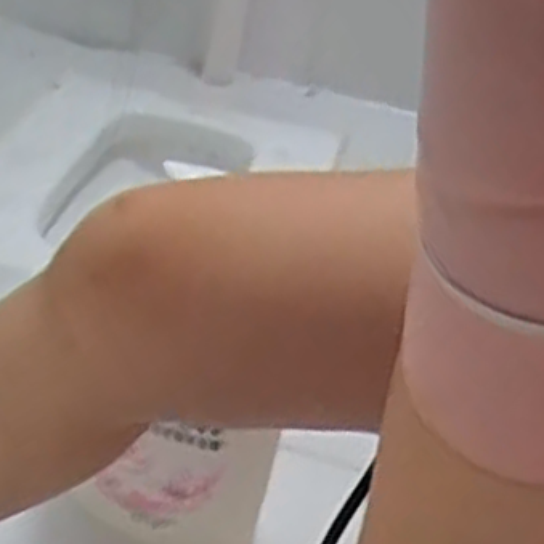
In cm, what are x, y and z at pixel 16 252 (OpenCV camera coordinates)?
(-31.7, -2.4, 125.4)

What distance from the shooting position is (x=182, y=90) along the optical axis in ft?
5.192

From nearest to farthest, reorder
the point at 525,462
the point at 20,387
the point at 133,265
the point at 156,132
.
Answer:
1. the point at 525,462
2. the point at 133,265
3. the point at 20,387
4. the point at 156,132

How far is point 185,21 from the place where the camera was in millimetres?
1602

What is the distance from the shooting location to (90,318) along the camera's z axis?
457 millimetres

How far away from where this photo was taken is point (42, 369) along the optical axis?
484mm

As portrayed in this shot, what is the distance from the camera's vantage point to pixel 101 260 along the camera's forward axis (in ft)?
1.480

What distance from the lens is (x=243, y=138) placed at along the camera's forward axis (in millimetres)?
1611

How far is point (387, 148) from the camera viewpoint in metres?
1.539

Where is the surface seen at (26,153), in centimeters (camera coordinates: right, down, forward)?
(-32.3, -15.6, 132.7)

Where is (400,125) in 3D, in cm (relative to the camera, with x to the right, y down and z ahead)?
(19.1, -22.1, 157.2)

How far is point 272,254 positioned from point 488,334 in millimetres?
204

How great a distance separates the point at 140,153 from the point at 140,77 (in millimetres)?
149

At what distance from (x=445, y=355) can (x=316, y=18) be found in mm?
1455

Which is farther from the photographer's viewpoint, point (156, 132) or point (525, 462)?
point (156, 132)

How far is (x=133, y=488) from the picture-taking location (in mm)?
744

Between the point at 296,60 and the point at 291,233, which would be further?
the point at 296,60

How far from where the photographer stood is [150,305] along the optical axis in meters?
0.445

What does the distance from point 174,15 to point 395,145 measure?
1.326 feet

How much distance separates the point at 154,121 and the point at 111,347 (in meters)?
1.111

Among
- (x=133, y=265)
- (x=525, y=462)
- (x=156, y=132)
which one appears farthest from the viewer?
(x=156, y=132)

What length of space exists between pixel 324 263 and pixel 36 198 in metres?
0.876

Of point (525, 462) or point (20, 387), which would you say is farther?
point (20, 387)
